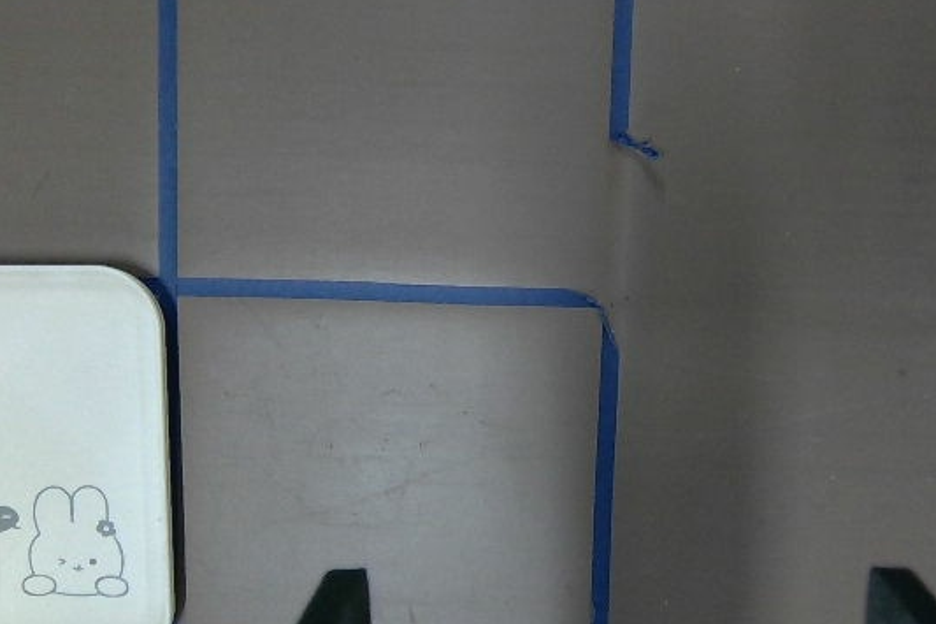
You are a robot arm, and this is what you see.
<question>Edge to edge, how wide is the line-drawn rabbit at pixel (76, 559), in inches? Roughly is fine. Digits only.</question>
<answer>2</answer>
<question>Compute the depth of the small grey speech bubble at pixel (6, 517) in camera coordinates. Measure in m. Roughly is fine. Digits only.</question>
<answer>0.45</answer>
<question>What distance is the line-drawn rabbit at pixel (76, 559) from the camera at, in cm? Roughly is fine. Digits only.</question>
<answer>45</answer>
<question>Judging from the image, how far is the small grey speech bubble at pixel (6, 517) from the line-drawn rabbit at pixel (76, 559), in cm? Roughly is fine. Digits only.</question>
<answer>4</answer>
